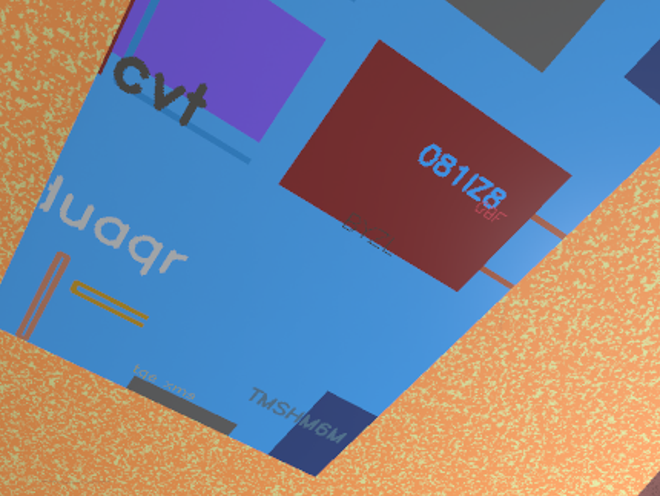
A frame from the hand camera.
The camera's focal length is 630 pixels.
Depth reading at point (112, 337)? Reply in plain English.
Estimated at 18.8 centimeters.
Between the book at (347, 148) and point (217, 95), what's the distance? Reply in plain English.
Just about 3.3 centimeters.
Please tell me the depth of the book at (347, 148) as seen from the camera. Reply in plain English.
Approximately 15.5 centimeters.
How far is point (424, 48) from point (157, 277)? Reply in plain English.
About 9.3 centimeters.
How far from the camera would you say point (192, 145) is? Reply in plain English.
Estimated at 15.5 centimeters.
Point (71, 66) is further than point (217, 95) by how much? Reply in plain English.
About 2.6 centimeters further away.
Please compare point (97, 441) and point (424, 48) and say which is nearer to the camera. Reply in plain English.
It's point (424, 48).
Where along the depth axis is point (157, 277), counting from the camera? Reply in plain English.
Roughly 17.6 centimeters.
